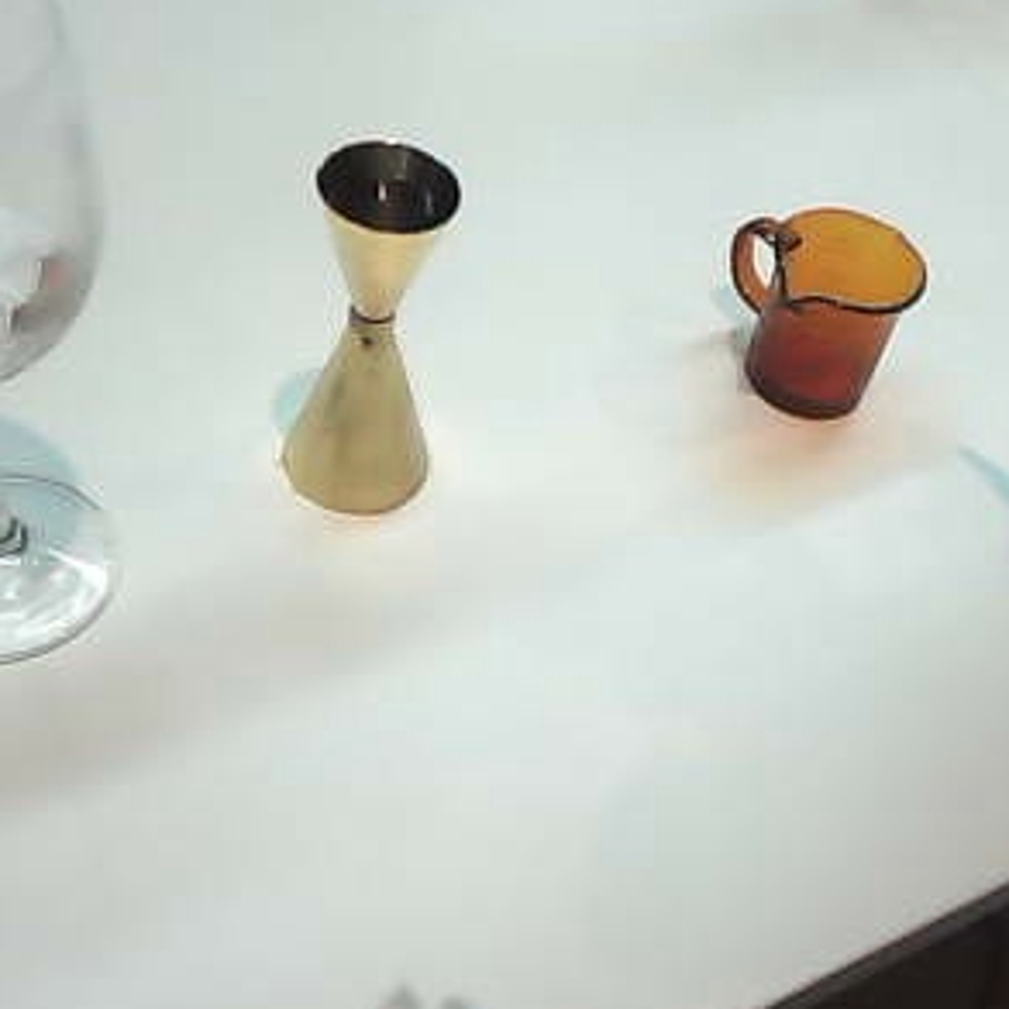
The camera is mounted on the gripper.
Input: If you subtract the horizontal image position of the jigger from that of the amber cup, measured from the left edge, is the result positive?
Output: yes
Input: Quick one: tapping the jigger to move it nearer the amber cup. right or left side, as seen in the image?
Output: left
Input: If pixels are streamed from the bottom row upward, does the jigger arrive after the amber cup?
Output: no
